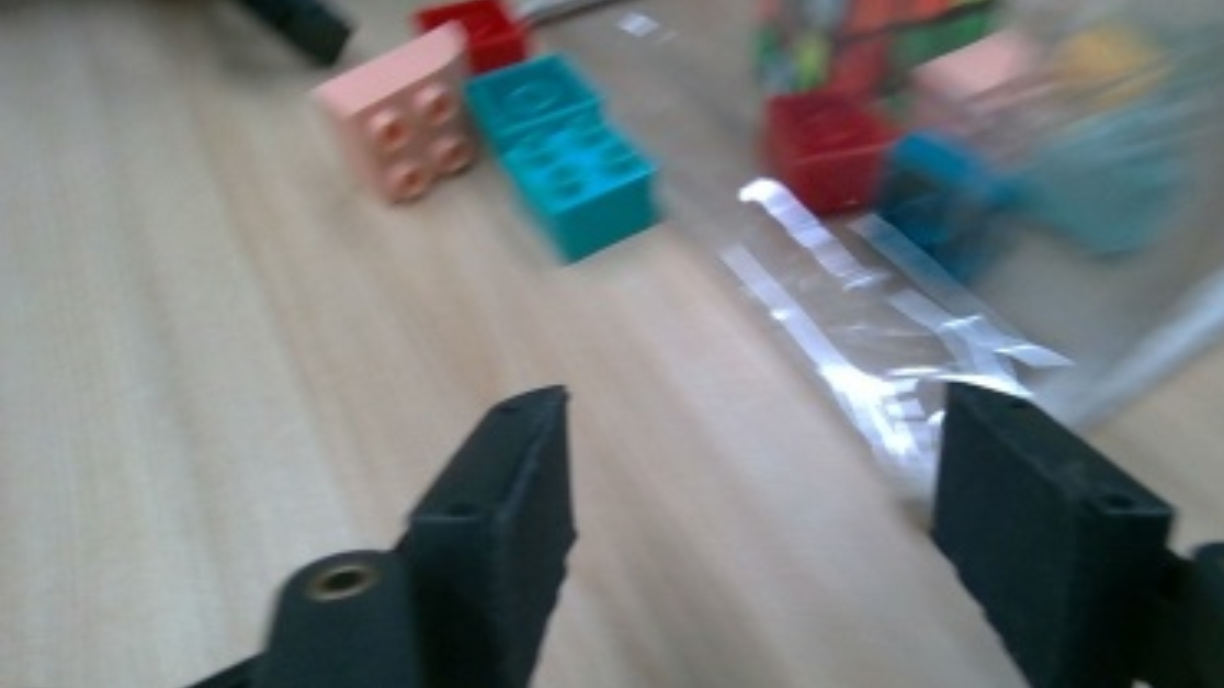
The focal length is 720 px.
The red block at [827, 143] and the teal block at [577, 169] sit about 3 inches from each other.
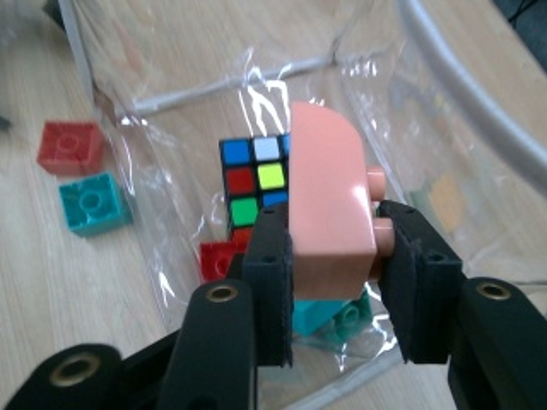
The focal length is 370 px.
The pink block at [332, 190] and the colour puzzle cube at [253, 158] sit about 5 inches from each other.
